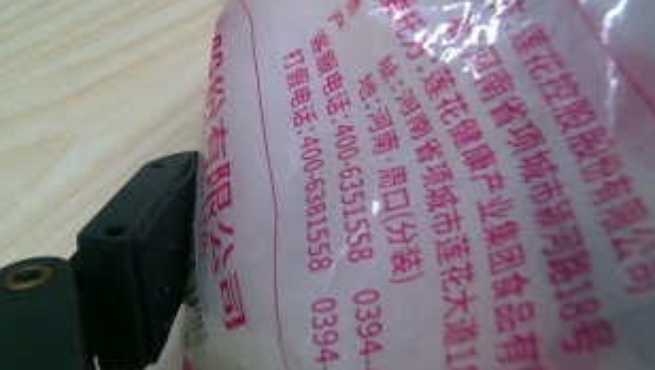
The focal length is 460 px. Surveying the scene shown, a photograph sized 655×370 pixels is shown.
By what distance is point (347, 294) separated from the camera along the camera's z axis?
65mm

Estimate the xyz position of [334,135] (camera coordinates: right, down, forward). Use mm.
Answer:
(1, -8, 74)

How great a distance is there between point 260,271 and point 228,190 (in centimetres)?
1.6

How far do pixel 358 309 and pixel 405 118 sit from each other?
0.093ft

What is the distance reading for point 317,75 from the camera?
7.8cm

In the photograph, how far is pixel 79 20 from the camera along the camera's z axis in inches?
6.22

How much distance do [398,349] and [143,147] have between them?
103 mm

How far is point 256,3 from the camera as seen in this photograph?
0.291 ft

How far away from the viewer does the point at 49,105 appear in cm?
13.8

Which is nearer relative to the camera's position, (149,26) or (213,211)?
(213,211)

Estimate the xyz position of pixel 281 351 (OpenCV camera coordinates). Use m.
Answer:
(-0.007, 0.025, 0.068)

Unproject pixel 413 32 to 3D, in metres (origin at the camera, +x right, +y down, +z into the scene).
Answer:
(0.013, -0.023, 0.071)

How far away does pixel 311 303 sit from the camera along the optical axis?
0.220 feet

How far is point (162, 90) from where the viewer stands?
146mm

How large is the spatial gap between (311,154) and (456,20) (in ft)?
0.10

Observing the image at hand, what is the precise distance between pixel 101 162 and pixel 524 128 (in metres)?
0.12

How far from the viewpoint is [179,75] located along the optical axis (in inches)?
5.92

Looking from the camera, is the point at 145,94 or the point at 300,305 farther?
the point at 145,94

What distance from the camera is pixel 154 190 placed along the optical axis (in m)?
0.08

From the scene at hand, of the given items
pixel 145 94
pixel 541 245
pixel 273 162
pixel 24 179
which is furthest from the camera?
pixel 145 94

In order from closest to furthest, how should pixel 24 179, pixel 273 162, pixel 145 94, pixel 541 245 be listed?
pixel 541 245
pixel 273 162
pixel 24 179
pixel 145 94

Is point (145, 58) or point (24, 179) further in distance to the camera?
point (145, 58)
